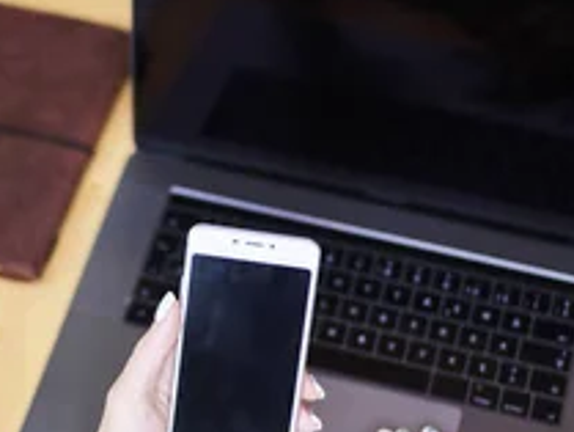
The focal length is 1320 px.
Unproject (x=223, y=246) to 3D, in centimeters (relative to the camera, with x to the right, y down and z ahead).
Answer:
(-4, 2, 82)

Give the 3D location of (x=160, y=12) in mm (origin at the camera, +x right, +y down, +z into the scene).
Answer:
(-86, -137, 897)

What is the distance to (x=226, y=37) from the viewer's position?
90 centimetres

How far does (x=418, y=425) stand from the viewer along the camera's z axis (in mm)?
888

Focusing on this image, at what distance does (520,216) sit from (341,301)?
14cm

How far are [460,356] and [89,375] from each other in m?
0.25

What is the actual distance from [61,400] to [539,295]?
1.11 feet

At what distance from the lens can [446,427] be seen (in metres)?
0.89

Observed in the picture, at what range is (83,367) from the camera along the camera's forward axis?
893 millimetres

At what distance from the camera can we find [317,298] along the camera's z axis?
92 centimetres

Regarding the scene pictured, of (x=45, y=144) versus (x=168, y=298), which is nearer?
(x=168, y=298)

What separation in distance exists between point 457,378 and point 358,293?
0.09 meters

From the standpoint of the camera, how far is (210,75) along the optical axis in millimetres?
929

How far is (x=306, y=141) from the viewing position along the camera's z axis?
951 millimetres

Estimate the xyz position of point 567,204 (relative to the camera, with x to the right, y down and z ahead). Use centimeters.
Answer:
(19, -1, 93)

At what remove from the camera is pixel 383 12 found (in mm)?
865

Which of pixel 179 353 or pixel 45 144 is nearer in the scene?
pixel 179 353

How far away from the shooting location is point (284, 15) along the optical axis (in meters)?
0.88

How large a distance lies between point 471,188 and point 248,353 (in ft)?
0.74

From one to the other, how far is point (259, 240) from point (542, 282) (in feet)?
0.75
